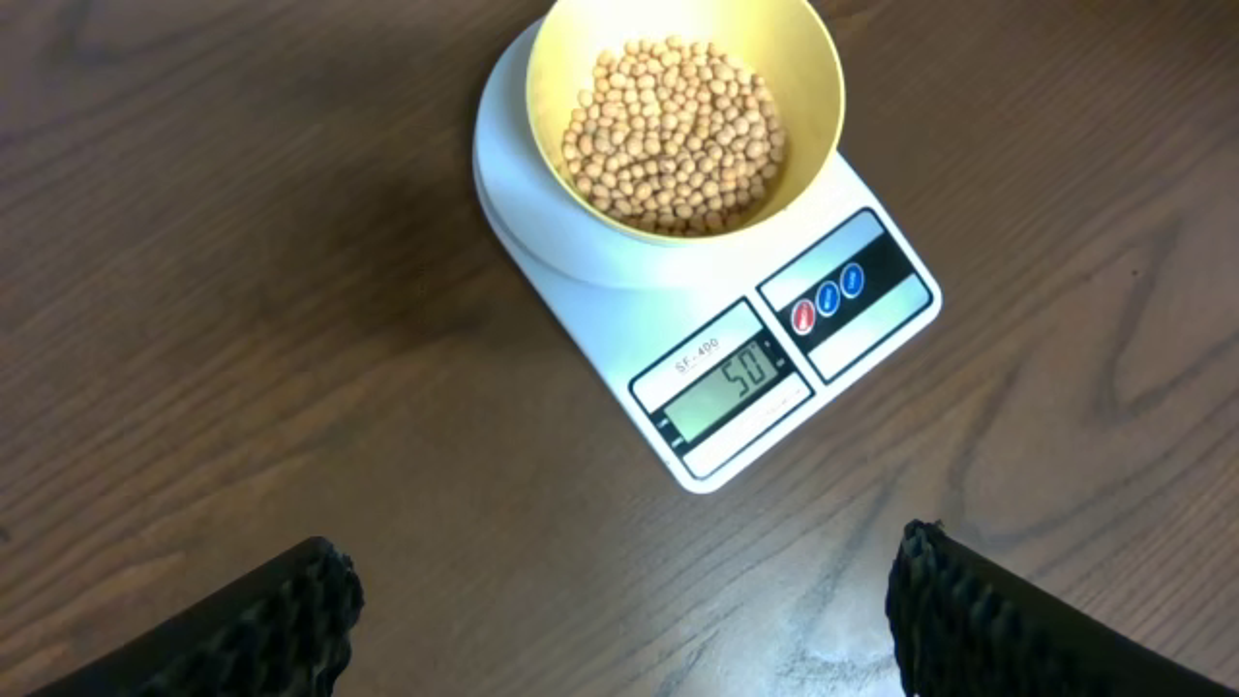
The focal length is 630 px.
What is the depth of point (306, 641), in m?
0.085
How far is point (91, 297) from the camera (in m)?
0.304
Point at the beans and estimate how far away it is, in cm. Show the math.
Pixel: (672, 136)
Endpoints: (578, 93), (777, 181)
Size in the image = √((777 - 578)² + (181 - 93)²) = 218 px
True size ≈ 9.2 cm
Depth = focal length × true size / size in the image = 630 × 9.2 / 218 = 26.6 cm
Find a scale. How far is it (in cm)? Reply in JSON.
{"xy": [746, 378], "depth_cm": 28.3}
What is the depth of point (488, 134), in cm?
28.0
